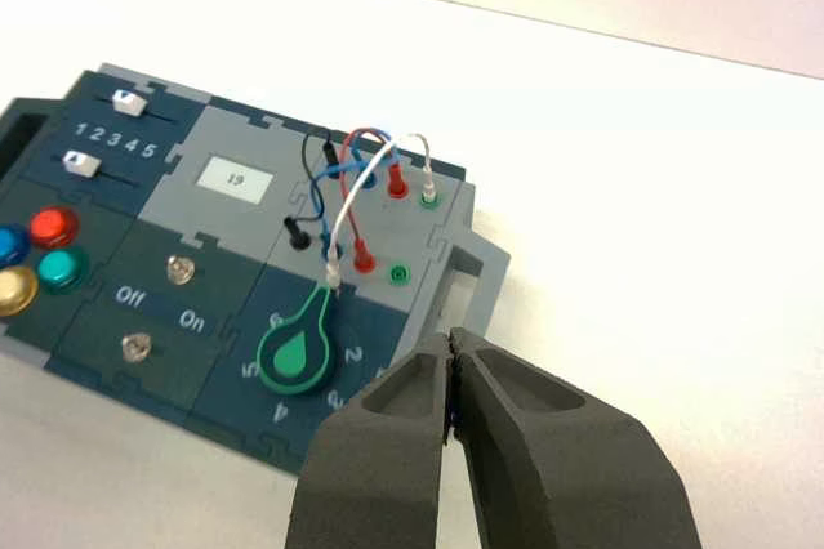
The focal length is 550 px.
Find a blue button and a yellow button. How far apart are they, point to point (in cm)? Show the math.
Blue button: at (5, 246), depth ≈ 36.4 cm
Yellow button: at (13, 282), depth ≈ 35.3 cm
Gap in the image plane ≈ 2.7 cm
Depth gap = 36.4 - 35.3 = 1.1 cm
Total distance = √(gap in the image plane² + depth gap²) = √(2.7² + 1.1²) = 2.9 cm
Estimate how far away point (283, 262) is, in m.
0.357
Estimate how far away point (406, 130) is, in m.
0.493
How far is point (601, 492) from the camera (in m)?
0.071
